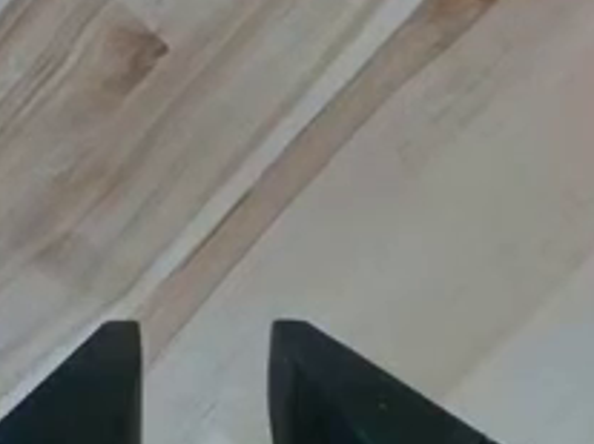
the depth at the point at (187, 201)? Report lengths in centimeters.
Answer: 27.4 cm from the camera.
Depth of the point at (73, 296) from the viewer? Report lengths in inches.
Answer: It's roughly 10.8 in from the lens.
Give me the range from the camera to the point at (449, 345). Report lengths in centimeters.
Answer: Roughly 29.2 cm.
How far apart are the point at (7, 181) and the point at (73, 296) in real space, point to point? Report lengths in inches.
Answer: It's about 1.6 in.
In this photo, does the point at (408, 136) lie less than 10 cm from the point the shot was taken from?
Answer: nope
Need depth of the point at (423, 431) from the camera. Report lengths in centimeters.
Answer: Its depth is about 8.0 cm.
